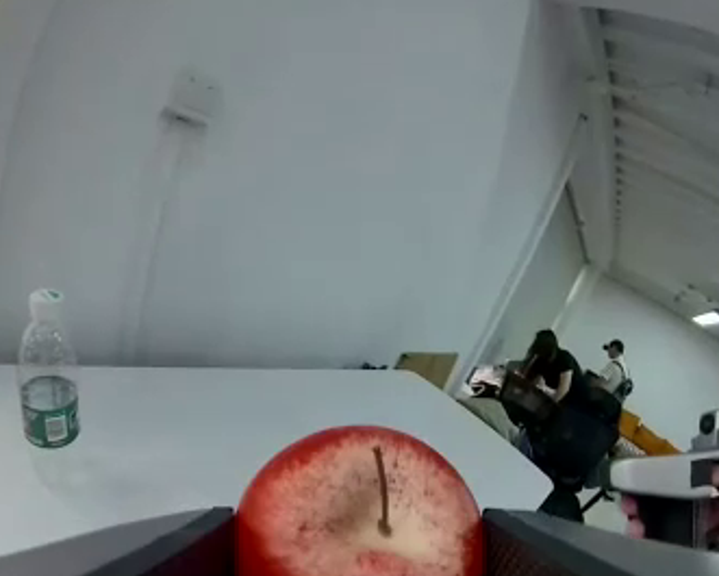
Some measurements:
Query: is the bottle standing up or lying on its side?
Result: It's standing upright.
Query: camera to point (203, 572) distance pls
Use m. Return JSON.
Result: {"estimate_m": 0.053}
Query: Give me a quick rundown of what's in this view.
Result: A red apple is held in the gripper in the foreground, over a white tabletop with a clear plastic bottle with a green label on the left. Behind the table is a plain white wall. On the right, two people are in the background of a large white room.
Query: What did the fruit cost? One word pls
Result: Unknown
